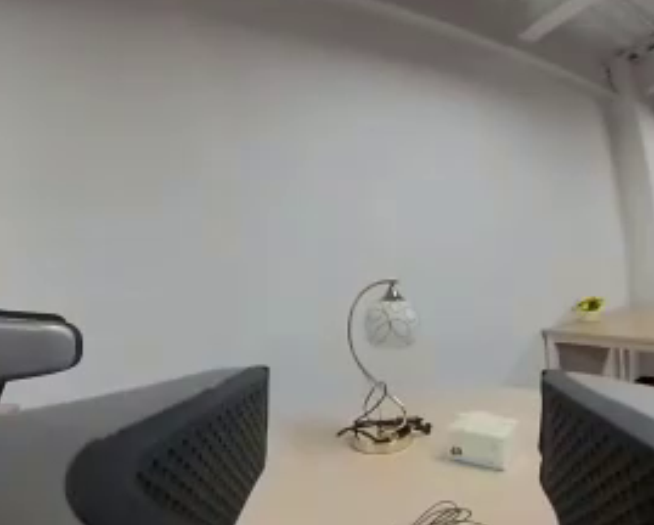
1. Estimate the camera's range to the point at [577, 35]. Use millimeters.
2109 mm
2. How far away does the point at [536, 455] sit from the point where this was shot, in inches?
27.9 in
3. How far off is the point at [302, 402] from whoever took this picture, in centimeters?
157.8 cm
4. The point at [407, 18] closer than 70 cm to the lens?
no
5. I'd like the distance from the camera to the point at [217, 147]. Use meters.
1.459 m
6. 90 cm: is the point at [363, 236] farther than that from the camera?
yes
